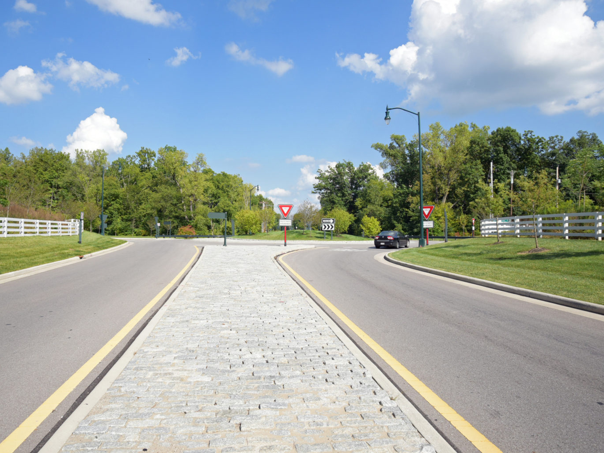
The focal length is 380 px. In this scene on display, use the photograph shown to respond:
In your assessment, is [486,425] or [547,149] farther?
[547,149]

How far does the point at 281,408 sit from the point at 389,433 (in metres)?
0.93

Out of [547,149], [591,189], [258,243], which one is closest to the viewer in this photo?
[258,243]

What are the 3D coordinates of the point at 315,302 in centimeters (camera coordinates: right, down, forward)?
(28, 163, 817)

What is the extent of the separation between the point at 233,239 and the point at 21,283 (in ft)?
112

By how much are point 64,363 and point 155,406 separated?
1945 mm

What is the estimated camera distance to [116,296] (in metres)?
8.84

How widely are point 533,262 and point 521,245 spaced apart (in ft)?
15.1

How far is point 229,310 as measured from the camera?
7.33 metres

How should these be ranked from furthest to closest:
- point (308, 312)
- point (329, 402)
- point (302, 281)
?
point (302, 281)
point (308, 312)
point (329, 402)

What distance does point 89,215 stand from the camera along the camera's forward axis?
213ft

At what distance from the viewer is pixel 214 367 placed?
432cm

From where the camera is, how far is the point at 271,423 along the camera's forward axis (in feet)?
10.1

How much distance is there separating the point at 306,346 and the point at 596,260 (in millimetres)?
12108

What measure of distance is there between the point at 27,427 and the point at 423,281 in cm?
1082

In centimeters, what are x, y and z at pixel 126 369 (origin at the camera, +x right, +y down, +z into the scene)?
(-197, 160, 422)

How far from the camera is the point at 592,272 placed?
11326 millimetres

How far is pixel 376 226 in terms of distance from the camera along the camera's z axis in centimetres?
6829

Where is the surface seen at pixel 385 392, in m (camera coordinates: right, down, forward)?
(0.81, 1.60, 3.72)

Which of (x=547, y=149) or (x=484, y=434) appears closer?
(x=484, y=434)

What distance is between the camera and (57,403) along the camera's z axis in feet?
11.3

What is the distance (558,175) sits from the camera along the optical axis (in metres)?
73.6

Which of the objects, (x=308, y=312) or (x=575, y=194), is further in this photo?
(x=575, y=194)
